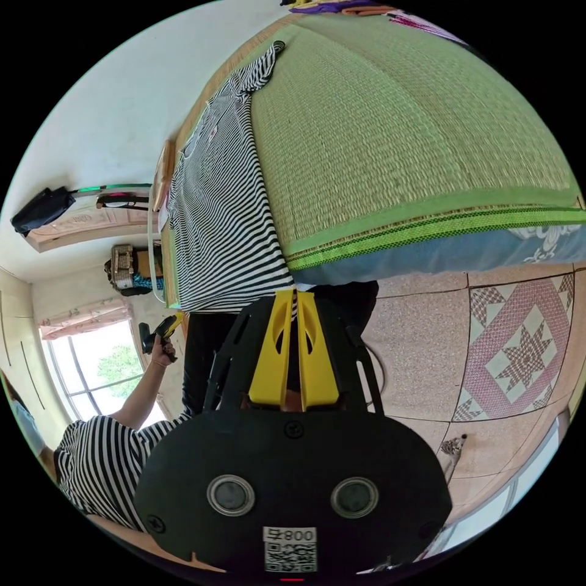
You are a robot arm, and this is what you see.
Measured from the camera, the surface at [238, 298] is 33.3 cm away.
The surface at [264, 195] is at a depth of 22.3 cm.
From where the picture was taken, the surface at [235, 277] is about 31.4 cm away.
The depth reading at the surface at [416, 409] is 61.7 cm.
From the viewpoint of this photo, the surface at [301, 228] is 19.3 cm away.
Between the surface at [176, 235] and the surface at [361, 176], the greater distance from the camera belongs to the surface at [176, 235].
